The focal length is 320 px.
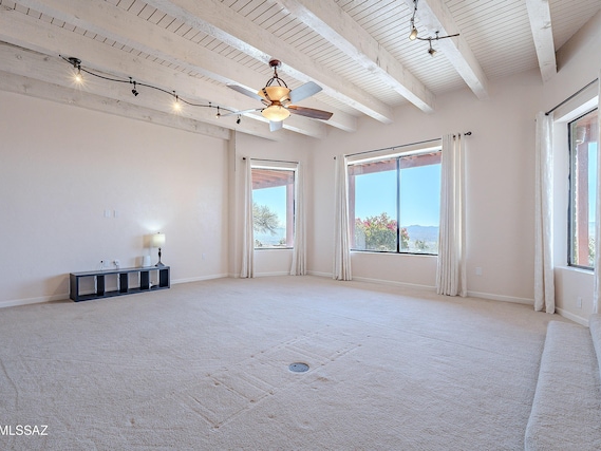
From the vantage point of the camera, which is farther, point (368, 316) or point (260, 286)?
point (260, 286)

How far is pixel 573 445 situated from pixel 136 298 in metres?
5.35

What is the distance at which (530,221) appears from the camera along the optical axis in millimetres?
4869

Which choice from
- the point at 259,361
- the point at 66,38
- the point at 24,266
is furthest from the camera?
the point at 24,266

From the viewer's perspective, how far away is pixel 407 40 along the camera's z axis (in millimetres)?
4047

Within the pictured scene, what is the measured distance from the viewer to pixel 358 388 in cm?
231

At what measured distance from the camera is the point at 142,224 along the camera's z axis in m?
5.94

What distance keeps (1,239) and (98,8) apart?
358 cm

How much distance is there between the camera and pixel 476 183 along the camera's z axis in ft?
17.6

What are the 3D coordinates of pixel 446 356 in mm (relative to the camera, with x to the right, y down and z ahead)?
(1307, 1177, 2876)

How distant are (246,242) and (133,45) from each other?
14.4 feet

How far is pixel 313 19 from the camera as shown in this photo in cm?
309

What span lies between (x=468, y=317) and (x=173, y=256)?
5274 mm

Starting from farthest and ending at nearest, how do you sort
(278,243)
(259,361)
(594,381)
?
(278,243) > (259,361) > (594,381)

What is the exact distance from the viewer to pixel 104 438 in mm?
1718

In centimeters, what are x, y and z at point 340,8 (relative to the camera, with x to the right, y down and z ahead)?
(43, -231, 339)

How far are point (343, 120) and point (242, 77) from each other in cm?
264

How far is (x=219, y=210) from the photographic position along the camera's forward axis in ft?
23.5

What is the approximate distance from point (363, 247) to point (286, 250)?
6.05 ft

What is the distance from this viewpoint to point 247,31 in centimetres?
346

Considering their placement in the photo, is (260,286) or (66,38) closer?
(66,38)

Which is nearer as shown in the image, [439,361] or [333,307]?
[439,361]

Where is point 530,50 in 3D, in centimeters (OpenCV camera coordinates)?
(307, -234, 431)
